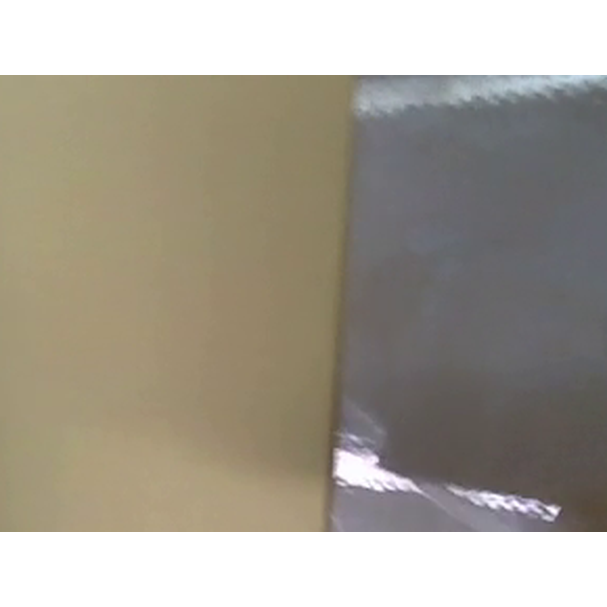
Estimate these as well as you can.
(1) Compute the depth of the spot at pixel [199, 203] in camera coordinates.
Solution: 108 mm
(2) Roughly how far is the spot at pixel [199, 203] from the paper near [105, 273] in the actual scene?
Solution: 21 mm
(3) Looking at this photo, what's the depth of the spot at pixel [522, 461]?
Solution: 94 mm
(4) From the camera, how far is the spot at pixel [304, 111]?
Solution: 97 mm
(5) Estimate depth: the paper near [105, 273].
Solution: 120 mm
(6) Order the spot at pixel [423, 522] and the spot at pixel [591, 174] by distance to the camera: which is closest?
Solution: the spot at pixel [591, 174]
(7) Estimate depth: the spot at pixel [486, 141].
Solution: 87 mm
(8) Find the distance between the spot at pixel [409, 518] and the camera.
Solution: 105 mm
